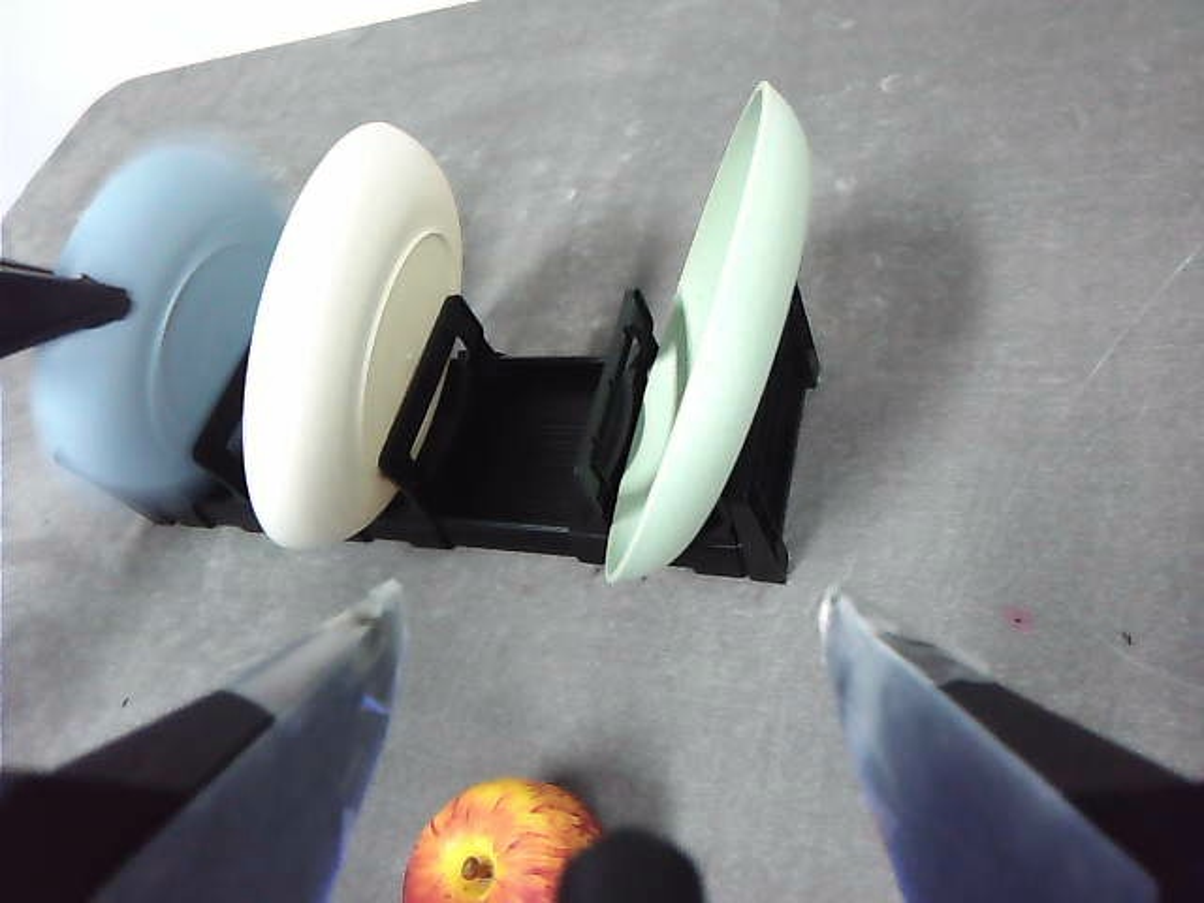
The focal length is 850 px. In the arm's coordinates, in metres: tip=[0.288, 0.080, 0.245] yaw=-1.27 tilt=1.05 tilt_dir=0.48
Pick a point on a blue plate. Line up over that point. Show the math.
Blue plate: at (181, 230)
Spot straight below the gripper: (802, 892)
Error right in the image ≈ -0.231 m
Error up in the image ≈ 0.258 m
Image right, in the arm's axes = (cos(yaw), sin(yaw)) = (cos(-1.27), sin(-1.27)) = (0.296, -0.955)
Image up, in the arm's axes = (-sin(yaw), cos(yaw)) = (0.955, 0.296)
Move = error right × image right + error up × image up = -0.231 × (0.296, -0.955) + 0.258 × (0.955, 0.296) = (0.178, 0.297) m
Goal = tip + move = (0.288, 0.080) + (0.178, 0.297) = (0.466, 0.377) m
Length of the move = √(0.178² + 0.297²) = 0.346 m
Lined up to begin with (within 0.02 m)? 0.346 ≥ 0.02, so no
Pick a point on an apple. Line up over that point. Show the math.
Apple: at (499, 845)
Spot straight below the gripper: (802, 892)
Error right in the image ≈ -0.094 m
Error up in the image ≈ 0.009 m
Image right, in the arm's axes = (cos(yaw), sin(yaw)) = (cos(-1.27), sin(-1.27)) = (0.296, -0.955)
Image up, in the arm's axes = (-sin(yaw), cos(yaw)) = (0.955, 0.296)
Move = error right × image right + error up × image up = -0.094 × (0.296, -0.955) + 0.009 × (0.955, 0.296) = (-0.019, 0.092) m
Goal = tip + move = (0.288, 0.080) + (-0.019, 0.092) = (0.269, 0.172) m
Length of the move = √((-0.019)² + 0.092²) = 0.094 m
Lined up to begin with (within 0.02 m)? 0.094 ≥ 0.02, so no
